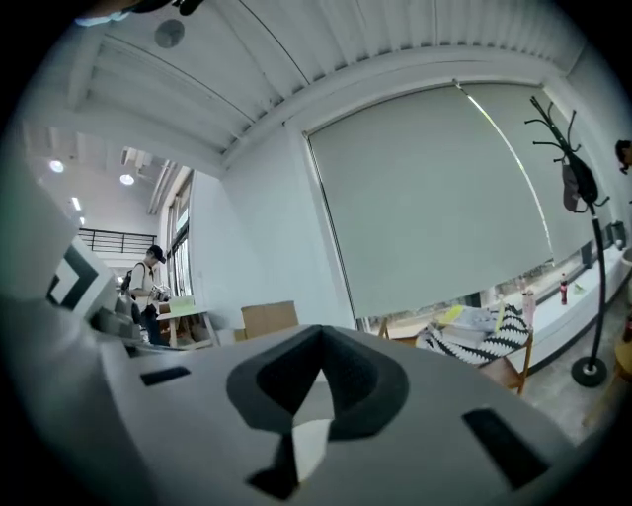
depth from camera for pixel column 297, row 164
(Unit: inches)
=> 44.2
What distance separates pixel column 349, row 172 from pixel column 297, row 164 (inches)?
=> 16.9
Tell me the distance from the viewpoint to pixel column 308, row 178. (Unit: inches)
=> 42.6
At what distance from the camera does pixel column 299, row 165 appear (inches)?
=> 43.8
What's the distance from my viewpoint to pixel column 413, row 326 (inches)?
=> 38.5
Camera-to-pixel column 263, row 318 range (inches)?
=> 45.8
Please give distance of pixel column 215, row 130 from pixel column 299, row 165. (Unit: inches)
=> 49.6
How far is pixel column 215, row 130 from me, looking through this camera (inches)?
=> 48.2
